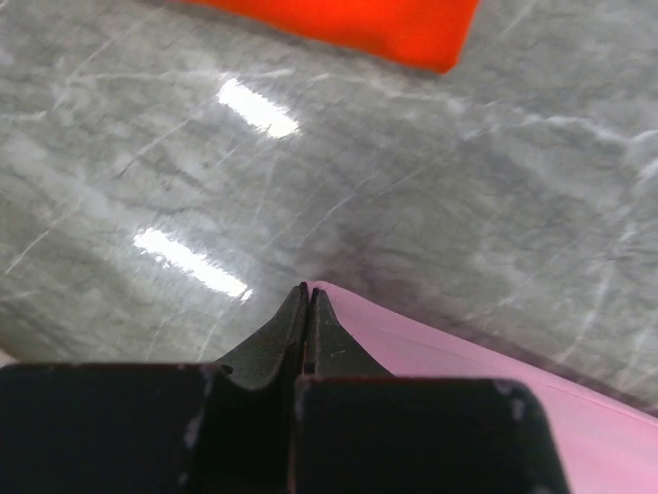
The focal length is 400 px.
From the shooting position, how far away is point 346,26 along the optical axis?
143 millimetres

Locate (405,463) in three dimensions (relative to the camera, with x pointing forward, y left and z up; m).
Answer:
(0.029, -0.006, -0.016)

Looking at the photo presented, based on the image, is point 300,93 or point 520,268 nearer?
point 300,93

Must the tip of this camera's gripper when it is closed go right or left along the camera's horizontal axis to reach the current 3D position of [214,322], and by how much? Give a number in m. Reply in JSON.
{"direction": "left", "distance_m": 0.048}

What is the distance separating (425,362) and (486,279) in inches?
1.99

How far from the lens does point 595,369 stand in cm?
20.8

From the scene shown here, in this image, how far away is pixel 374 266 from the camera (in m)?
0.190

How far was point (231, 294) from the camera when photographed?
0.623 feet

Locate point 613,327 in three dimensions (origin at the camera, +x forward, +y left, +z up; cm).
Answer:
(20.3, -14.6, -4.0)

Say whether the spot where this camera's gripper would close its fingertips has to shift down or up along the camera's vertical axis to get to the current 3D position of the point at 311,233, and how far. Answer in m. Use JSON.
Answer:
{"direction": "up", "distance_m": 0.025}

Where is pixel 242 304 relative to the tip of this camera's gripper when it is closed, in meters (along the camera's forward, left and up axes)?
(0.042, 0.035, -0.008)

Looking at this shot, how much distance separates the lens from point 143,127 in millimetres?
171

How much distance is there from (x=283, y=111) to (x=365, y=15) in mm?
52

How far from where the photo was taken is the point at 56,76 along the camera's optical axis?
0.165 m

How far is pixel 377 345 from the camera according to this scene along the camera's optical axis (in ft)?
0.634

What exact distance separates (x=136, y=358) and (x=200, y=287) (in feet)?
0.163

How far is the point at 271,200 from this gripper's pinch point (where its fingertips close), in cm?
5.4

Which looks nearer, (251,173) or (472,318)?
(251,173)

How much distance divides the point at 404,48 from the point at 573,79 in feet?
0.274

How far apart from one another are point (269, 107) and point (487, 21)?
0.324ft

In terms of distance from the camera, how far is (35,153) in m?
0.172

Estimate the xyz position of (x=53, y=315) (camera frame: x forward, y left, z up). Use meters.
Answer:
(0.188, 0.129, -0.031)

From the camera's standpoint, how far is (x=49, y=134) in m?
0.170

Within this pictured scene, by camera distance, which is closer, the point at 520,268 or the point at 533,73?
the point at 533,73
